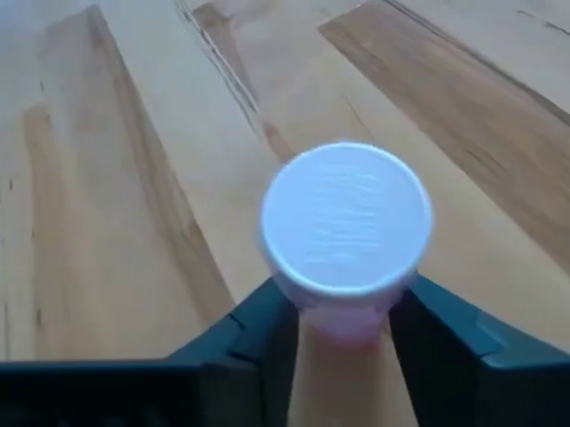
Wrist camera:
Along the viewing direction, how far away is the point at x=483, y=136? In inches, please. Estimated at 5.2 inches.
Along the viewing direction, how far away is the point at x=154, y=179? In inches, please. Estimated at 6.2 inches.
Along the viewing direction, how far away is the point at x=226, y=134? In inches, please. Estimated at 6.4 inches.
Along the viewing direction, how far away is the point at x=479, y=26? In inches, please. Estimated at 6.2 inches.
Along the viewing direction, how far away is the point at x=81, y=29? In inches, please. Estimated at 9.0 inches.
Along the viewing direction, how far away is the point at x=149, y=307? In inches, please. Estimated at 5.2 inches.
